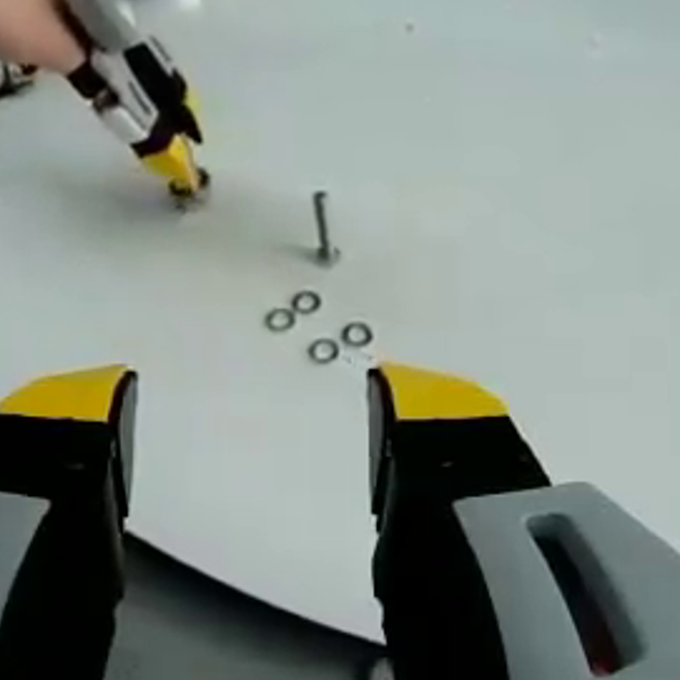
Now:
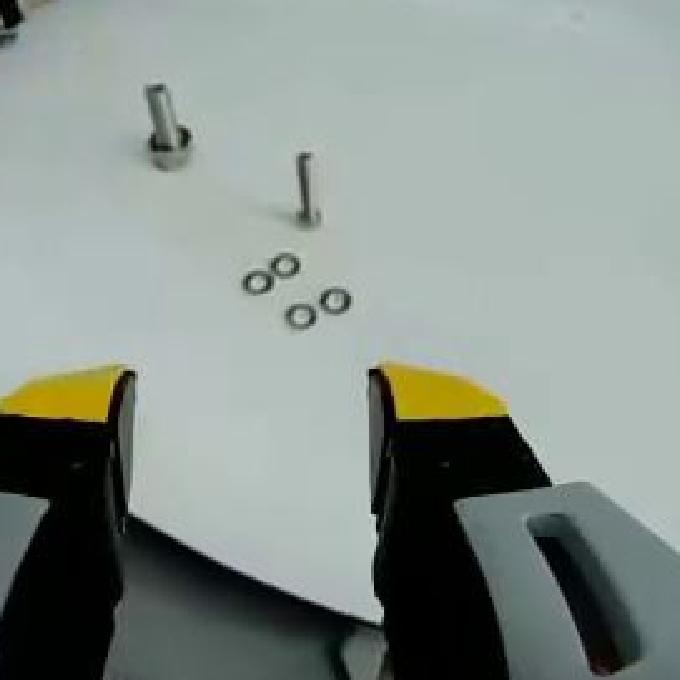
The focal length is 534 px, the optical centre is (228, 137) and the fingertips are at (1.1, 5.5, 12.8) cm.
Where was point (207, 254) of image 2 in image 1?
[227, 294]
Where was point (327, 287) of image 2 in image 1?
[348, 321]
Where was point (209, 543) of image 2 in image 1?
[228, 572]
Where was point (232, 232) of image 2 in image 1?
[252, 271]
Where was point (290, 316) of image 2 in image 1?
[312, 351]
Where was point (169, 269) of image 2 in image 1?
[191, 310]
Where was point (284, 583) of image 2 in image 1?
[298, 609]
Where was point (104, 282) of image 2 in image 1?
[127, 323]
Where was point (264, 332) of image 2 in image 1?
[285, 368]
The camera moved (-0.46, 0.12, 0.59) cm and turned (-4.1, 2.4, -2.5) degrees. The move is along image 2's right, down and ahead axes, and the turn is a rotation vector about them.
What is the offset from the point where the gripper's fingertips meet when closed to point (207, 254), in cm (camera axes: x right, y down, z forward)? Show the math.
In image 1: (227, 294)
Lens distortion: small
Corrected for the turn = (227, 294) rotated by (4.1, -2.4, 2.5) degrees = (199, 253)
Shift in x = 199 - 207 = -8 px, too small to triangulate
Depth by eye ≈ 34.3 cm
Right of the camera ≈ -1.4 cm
Down from the camera ≈ 7.7 cm
From the fingertips = (right, down, depth) - fingertips = (-1.4, 7.7, 34.3) - (1.1, 5.5, 12.8) = (-2.5, 2.2, 21.5) cm
Between the fingers? no
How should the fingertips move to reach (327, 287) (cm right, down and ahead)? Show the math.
In image 1: (348, 321)
Lens distortion: too large to triangulate
Depth by eye ≈ 30.9 cm
Right of the camera ≈ 5.9 cm
Down from the camera ≈ 9.1 cm
From the fingertips = (right, down, depth) - fingertips = (5.9, 9.1, 30.9) - (1.1, 5.5, 12.8) = (4.8, 3.6, 18.1) cm
Between the fingers? no
